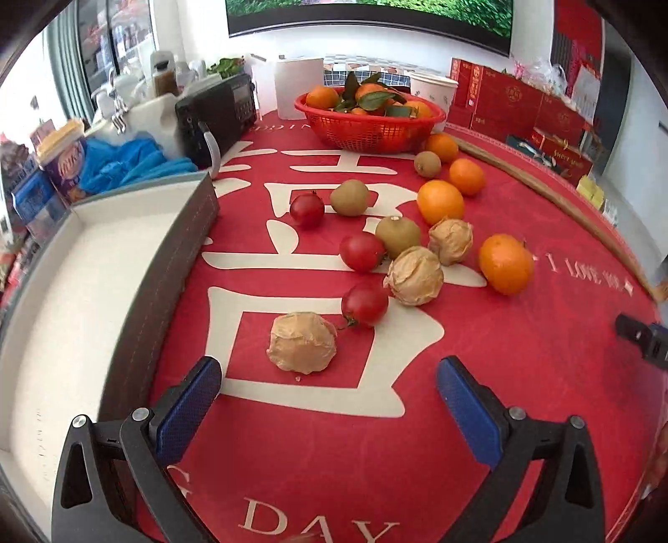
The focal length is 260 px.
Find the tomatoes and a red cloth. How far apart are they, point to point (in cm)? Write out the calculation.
Tomatoes: at (364, 304), depth ≈ 11.5 cm
Red cloth: at (480, 334), depth ≈ 12.1 cm
Gap in the image plane ≈ 7.0 cm
Depth gap = 12.1 - 11.5 = 0.6 cm
Total distance = sqrt(gap in the image plane^2 + depth gap^2) = sqrt(7.0^2 + 0.6^2) = 7.0 cm
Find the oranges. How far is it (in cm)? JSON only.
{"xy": [505, 263], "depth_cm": 11.8}
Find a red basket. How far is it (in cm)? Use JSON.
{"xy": [370, 123], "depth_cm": 19.3}
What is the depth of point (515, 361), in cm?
11.0
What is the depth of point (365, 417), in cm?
10.2
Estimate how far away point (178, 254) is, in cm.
13.5
